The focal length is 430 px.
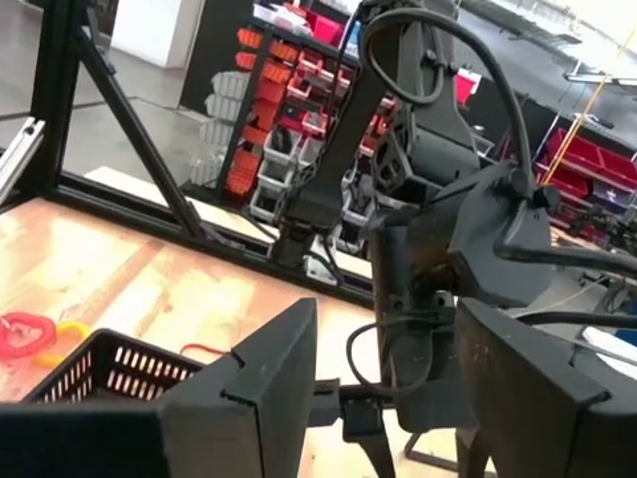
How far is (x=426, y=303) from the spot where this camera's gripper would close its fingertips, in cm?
16.1

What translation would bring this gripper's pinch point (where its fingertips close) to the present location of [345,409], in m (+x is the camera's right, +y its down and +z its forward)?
(0.002, 0.095, 0.179)

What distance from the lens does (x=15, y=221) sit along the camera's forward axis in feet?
1.796

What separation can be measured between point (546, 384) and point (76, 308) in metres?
0.481

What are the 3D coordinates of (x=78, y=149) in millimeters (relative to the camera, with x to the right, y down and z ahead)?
(-1474, -553, 2728)

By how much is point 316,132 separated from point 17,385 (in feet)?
6.602

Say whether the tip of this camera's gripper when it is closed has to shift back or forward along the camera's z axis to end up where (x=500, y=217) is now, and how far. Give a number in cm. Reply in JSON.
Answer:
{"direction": "forward", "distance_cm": 11.4}

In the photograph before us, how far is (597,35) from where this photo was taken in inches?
158.85

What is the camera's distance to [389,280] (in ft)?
0.910

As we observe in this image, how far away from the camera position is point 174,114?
4017 millimetres

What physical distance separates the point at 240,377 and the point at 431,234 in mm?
198

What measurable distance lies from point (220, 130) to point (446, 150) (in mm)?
2464

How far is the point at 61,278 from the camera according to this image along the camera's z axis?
1.588 feet

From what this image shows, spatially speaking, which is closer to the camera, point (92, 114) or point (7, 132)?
point (7, 132)

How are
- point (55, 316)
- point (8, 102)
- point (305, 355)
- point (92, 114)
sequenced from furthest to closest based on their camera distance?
1. point (92, 114)
2. point (8, 102)
3. point (55, 316)
4. point (305, 355)

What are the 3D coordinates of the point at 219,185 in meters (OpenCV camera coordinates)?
(-0.589, -0.323, 2.623)

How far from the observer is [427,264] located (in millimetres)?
249

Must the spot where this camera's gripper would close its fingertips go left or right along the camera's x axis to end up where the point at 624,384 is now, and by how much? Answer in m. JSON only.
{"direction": "right", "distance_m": 0.028}

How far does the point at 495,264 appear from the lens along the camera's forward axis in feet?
0.704

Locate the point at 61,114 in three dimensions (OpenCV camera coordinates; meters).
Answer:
(-0.332, -0.161, 0.575)

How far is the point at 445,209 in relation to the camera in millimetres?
247

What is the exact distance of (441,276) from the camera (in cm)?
24.0

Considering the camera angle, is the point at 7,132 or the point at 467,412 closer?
the point at 467,412

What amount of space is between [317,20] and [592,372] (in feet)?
8.479

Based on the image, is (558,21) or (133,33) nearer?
(558,21)

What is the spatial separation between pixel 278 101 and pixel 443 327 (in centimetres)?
233.5

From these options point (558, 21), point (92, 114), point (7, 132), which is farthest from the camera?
point (558, 21)
